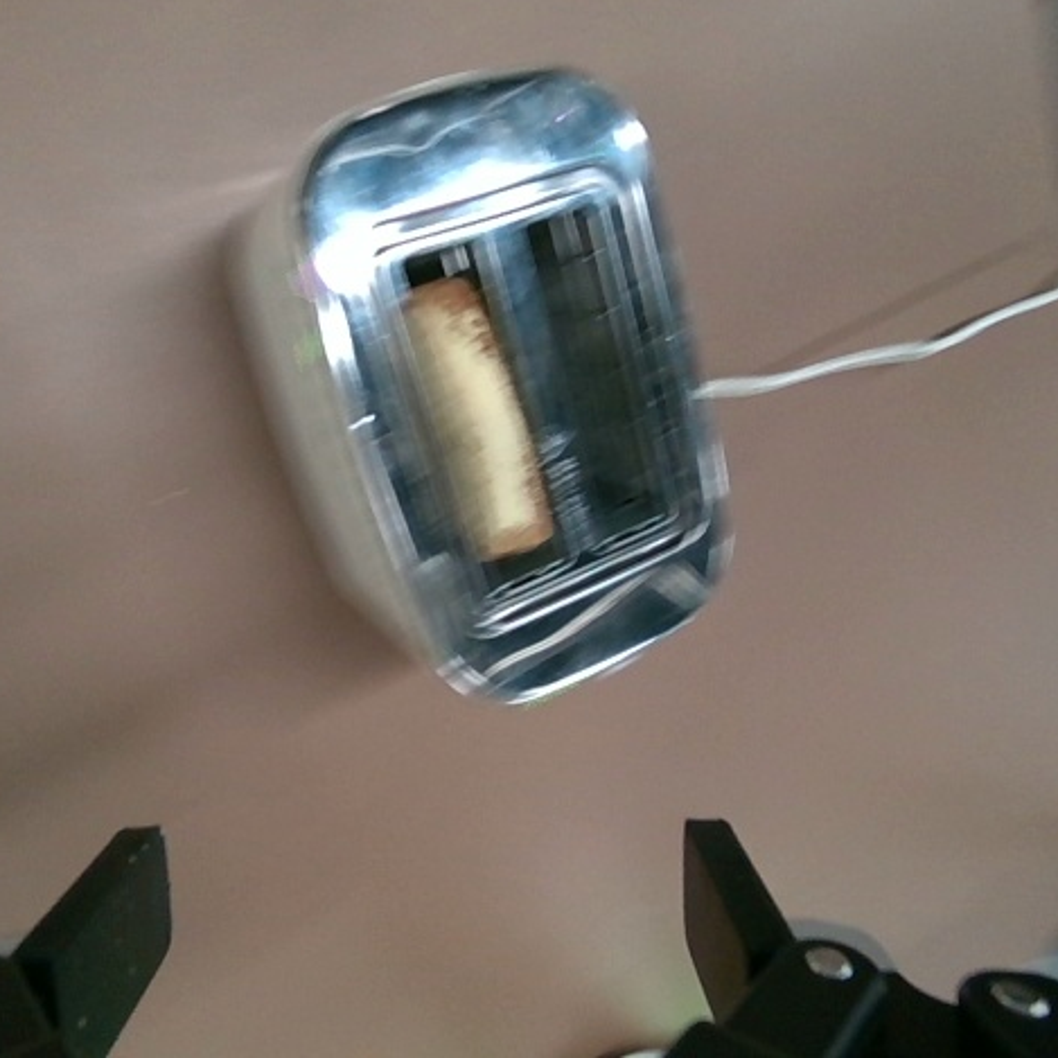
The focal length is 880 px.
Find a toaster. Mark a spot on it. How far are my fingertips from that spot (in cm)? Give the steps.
Where the fingertips would meet: pixel (428, 838), depth: about 16.4 cm
Toaster: pixel (459, 285), depth: about 33.8 cm
Ahead = object depth - fingertip depth = 33.8 - 16.4 = 17.4 cm
Right of the fingertips: about 0.0 cm
Down from the fingertips: about -15.1 cm
Distance = sqrt(ahead^2 + right^2 + down^2) = sqrt(17.4^2 + 0.0^2 + (-15.1)^2) = 23.0 cm
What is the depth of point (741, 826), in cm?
67.9
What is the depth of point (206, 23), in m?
0.444
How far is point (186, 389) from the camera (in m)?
0.468
